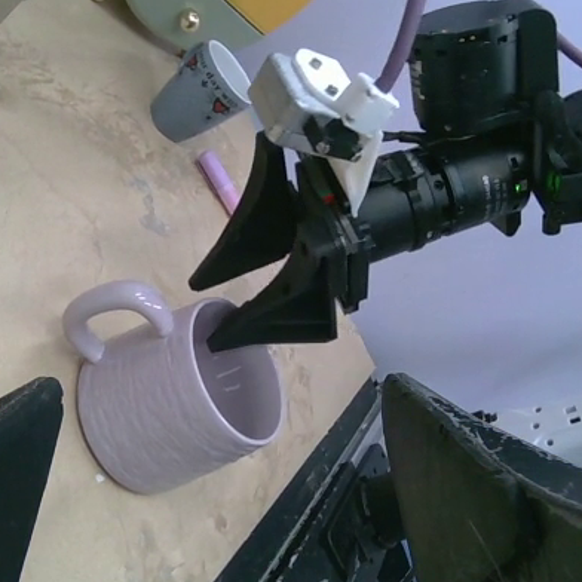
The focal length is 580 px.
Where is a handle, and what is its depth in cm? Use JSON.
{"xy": [134, 296], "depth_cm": 30.3}
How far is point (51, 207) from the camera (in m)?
0.391
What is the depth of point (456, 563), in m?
0.097
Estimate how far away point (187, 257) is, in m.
0.509
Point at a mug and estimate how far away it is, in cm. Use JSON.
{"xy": [174, 410], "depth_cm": 30.0}
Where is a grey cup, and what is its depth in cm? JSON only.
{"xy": [207, 92], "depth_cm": 52.7}
